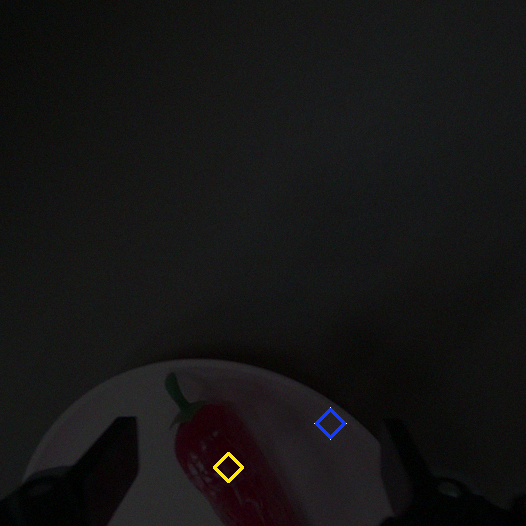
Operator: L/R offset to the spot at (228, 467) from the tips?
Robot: 1.5 centimeters to the left.
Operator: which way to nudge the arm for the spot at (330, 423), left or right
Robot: Right.
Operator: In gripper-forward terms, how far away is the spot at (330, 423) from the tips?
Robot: Around 2.2 centimeters.
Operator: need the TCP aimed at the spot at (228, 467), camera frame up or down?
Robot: Down.
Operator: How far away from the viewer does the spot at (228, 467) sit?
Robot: Around 18.2 centimeters.
